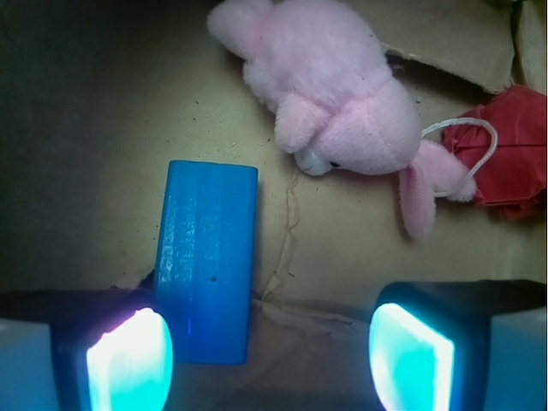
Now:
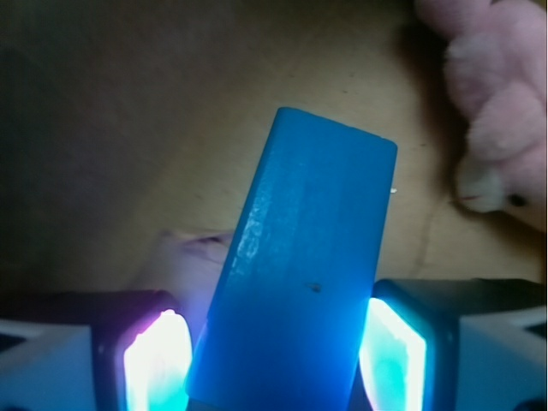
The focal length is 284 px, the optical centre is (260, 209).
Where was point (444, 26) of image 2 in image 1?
[237, 53]
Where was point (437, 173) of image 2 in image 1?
[284, 155]
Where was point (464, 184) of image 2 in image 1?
[299, 162]
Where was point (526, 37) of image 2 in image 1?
[281, 57]
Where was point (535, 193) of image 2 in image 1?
[337, 159]
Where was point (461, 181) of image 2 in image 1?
[297, 160]
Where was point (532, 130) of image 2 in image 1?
[310, 125]
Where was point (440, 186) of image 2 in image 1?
[288, 164]
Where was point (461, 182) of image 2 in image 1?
[297, 160]
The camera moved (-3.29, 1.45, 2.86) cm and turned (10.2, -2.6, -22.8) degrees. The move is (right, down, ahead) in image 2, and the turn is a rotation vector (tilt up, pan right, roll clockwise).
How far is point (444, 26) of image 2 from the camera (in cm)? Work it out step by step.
In image 1: (237, 53)
Lens distortion: too large to triangulate
Depth: about 6.5 cm
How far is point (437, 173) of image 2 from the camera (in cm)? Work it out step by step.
In image 1: (284, 155)
Lens distortion: too large to triangulate
Depth: about 7.7 cm
